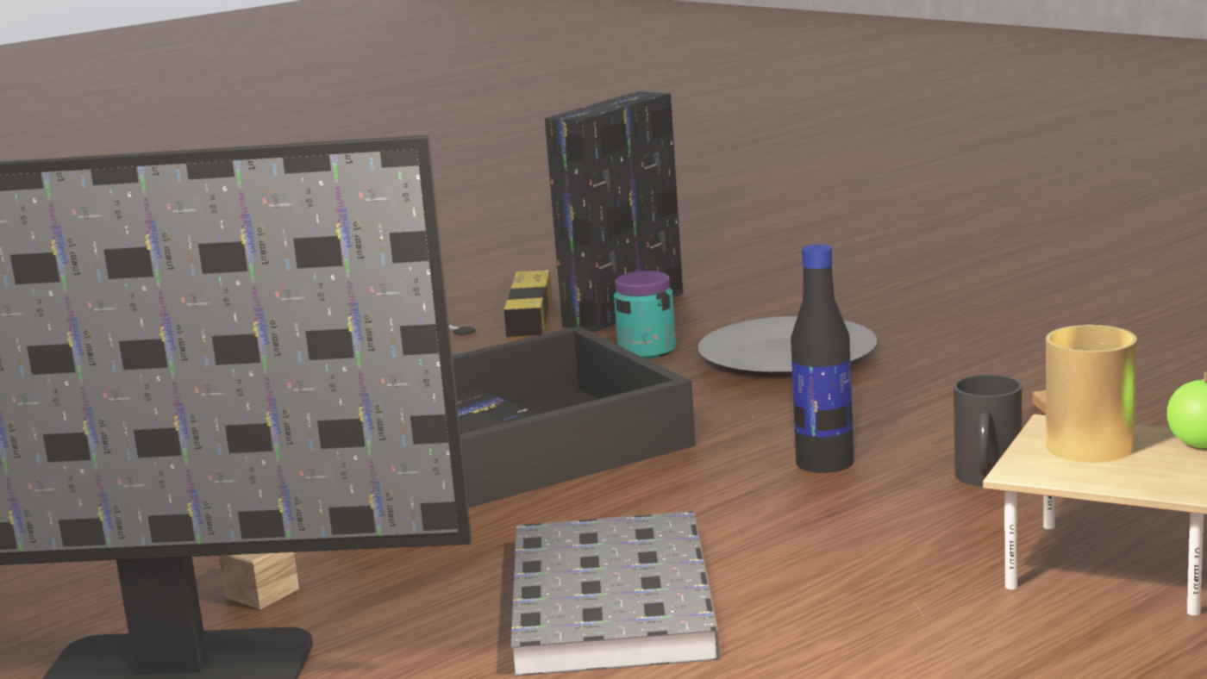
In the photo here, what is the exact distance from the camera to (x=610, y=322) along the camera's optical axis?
234.4cm

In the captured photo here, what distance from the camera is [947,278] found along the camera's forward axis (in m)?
2.440

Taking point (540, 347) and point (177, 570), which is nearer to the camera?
point (177, 570)

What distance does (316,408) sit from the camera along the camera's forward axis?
4.508 ft

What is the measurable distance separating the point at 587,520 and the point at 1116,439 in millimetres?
490

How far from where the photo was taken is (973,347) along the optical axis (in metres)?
2.148

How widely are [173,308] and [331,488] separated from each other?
0.188 m

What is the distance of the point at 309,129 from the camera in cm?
393.6

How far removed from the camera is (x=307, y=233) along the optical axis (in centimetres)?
133.1

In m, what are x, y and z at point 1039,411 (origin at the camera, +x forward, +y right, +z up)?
(1.925, 0.478, -0.079)

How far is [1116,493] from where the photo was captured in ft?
4.731

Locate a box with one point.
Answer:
[612,201]

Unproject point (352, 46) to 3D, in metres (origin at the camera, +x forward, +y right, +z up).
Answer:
(5.235, -0.750, 0.876)

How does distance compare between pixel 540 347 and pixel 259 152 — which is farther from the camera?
pixel 540 347

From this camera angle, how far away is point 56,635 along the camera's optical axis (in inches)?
61.93

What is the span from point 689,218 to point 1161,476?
4.878ft

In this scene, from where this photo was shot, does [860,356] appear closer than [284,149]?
No

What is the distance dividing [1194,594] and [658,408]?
0.616m
